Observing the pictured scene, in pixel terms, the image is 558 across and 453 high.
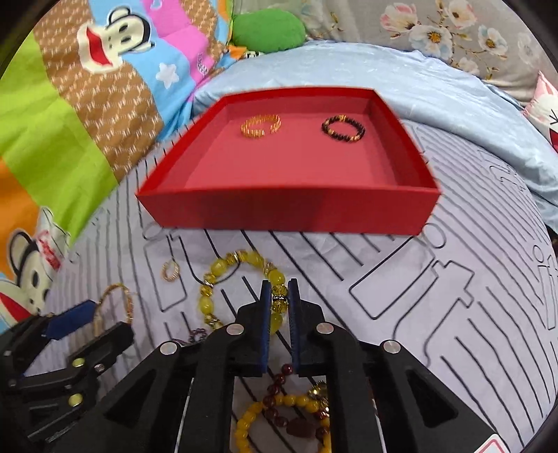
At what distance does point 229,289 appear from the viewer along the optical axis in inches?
5.89

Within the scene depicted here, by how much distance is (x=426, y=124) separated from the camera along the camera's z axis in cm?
25.7

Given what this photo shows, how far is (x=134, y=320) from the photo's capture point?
141 mm

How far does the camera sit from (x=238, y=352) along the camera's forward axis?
0.211ft

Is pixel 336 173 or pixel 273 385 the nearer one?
pixel 273 385

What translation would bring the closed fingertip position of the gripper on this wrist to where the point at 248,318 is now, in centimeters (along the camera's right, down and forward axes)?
(-1.4, -0.3, -4.8)

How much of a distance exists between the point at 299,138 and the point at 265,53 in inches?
29.80

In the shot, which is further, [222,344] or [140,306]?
[140,306]

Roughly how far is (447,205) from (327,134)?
16.9 cm

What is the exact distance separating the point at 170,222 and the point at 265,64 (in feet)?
1.787

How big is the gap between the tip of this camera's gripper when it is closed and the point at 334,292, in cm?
3.6

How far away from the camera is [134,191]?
0.247 meters

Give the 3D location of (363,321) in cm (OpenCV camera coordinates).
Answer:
(5.3, 5.5, 12.3)

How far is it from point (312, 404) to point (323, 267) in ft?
0.305

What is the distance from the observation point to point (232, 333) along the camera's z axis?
0.068m

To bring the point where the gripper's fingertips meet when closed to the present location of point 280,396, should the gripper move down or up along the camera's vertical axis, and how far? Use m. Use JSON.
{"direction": "down", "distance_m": 0.058}

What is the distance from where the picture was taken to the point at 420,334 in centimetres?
10.9

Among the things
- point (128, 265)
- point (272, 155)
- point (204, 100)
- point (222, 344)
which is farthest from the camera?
point (204, 100)

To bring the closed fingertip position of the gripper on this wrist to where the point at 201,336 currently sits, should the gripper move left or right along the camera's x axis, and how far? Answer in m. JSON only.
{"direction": "left", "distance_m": 0.055}

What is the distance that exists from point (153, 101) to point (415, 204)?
436 mm

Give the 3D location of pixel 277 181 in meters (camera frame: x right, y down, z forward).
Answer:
(-0.003, -0.052, 0.208)

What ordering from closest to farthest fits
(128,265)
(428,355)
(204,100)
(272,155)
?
(428,355) < (128,265) < (272,155) < (204,100)

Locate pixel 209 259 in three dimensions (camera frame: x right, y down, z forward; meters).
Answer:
(-0.057, 0.020, 0.167)

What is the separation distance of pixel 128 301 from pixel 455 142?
45.9cm

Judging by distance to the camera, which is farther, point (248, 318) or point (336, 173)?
point (336, 173)

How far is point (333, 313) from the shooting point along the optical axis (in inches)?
5.09

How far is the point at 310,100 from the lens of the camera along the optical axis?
282 millimetres
